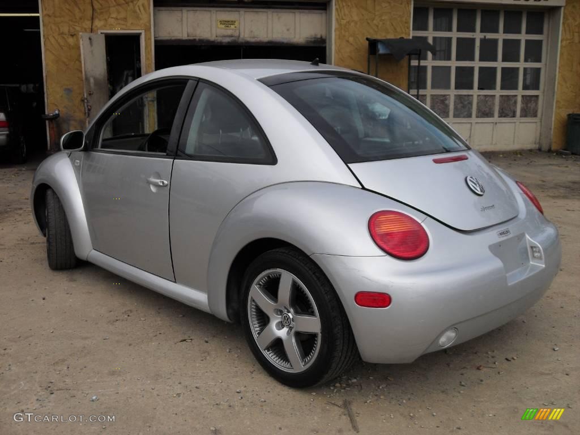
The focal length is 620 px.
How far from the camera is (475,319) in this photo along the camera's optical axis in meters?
2.77

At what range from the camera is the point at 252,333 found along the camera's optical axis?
3.17m

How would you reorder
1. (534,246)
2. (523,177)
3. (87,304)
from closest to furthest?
(534,246), (87,304), (523,177)

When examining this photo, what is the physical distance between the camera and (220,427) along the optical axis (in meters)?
2.73

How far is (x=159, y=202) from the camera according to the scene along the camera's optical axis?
3617 mm

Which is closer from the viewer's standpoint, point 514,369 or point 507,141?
point 514,369

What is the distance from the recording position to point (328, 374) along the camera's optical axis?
2861 mm

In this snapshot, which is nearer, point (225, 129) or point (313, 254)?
point (313, 254)

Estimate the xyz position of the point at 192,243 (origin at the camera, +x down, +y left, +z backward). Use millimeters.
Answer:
(142, 539, -3436)

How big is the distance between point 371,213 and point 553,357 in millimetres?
1482

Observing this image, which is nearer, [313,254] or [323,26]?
[313,254]

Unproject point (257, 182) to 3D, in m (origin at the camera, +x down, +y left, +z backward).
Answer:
(-0.17, 0.16, -3.12)

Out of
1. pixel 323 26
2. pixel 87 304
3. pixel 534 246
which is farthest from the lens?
pixel 323 26

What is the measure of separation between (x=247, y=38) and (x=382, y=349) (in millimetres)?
9540

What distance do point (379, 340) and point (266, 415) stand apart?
638 mm

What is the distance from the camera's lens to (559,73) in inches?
509

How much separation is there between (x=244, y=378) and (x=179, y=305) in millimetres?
1169

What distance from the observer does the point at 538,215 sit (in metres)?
3.38

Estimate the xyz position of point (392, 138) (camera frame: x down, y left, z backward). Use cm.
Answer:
(-42, -54, -331)

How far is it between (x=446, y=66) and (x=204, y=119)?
1012 cm

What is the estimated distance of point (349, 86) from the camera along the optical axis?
362cm

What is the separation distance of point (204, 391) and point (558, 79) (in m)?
12.2

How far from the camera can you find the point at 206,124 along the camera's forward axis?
3518mm
